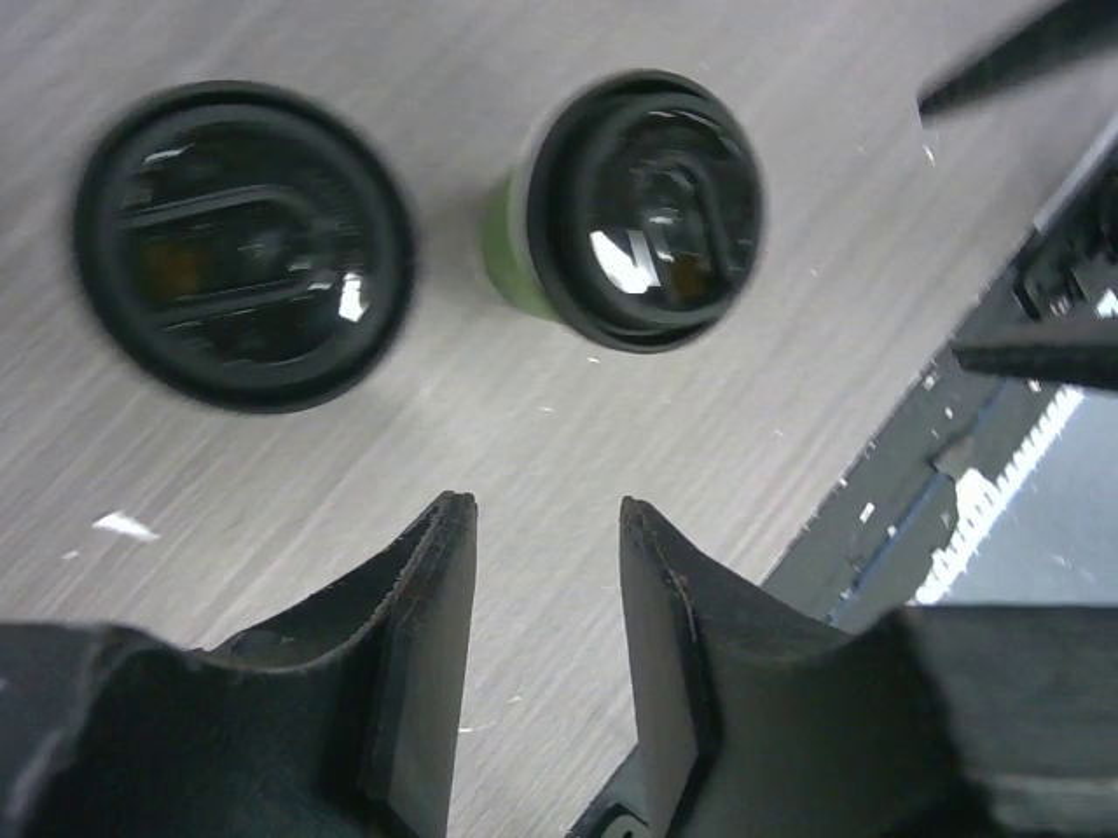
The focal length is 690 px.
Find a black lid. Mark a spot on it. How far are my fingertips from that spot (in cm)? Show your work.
Where the fingertips would meet: at (545, 506), depth: about 14.9 cm
Black lid: at (247, 240), depth: about 17.4 cm
Forward = object depth - fingertip depth = 17.4 - 14.9 = 2.5 cm
Right of the fingertips: about -7.7 cm
Down from the fingertips: about -6.5 cm
Total distance = sqrt(forward^2 + right^2 + down^2) = sqrt(2.5^2 + (-7.7)^2 + (-6.5)^2) = 10.4 cm
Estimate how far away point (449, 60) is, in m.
0.301
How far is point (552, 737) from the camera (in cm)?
36.8
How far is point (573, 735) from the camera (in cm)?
37.3
